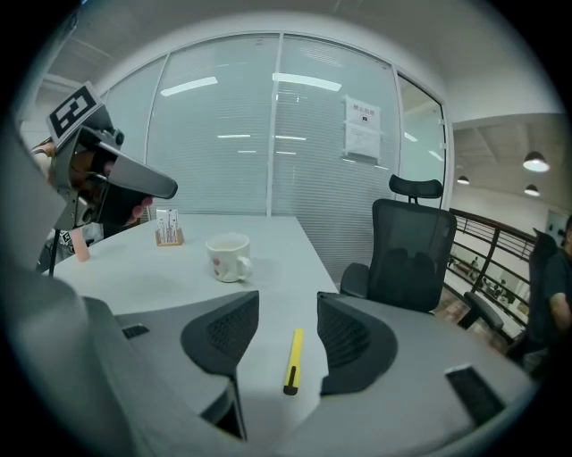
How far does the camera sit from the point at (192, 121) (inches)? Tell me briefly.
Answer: Estimated at 29.3 in.
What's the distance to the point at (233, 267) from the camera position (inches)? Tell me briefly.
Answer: 10.6 in or so.
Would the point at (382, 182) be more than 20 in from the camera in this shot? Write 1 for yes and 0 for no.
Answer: 1
